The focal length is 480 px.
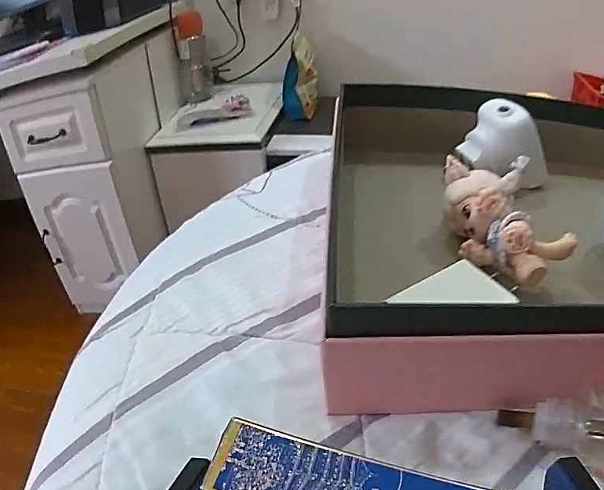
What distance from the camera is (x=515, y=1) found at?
3.611 ft

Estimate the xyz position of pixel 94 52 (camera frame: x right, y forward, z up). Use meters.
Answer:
(-0.428, 0.865, 0.404)

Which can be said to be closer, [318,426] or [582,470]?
[582,470]

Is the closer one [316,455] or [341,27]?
[316,455]

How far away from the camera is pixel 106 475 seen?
0.164 m

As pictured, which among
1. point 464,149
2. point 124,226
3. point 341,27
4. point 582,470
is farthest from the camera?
point 341,27

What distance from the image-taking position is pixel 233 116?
1162 millimetres

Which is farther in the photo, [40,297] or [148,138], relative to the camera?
[40,297]

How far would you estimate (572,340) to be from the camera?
150mm

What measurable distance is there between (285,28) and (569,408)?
130.4 centimetres

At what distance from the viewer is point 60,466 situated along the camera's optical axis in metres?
0.170

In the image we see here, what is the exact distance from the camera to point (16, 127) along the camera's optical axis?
0.936 metres

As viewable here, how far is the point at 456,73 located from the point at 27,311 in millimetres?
1436

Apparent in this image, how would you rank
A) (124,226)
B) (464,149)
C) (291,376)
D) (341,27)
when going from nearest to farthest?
(291,376) → (464,149) → (124,226) → (341,27)

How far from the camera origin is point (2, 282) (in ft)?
4.768

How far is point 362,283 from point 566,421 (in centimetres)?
12.1

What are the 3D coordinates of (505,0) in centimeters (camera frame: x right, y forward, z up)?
(50.7, 110.6, 69.0)

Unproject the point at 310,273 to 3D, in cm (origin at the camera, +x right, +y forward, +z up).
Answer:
(0.4, 25.3, -1.5)

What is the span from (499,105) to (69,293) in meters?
1.251

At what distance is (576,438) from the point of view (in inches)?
5.82

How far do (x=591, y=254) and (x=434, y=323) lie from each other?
162mm

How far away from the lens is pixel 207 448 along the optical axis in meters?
0.172

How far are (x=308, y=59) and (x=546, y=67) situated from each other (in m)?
0.660
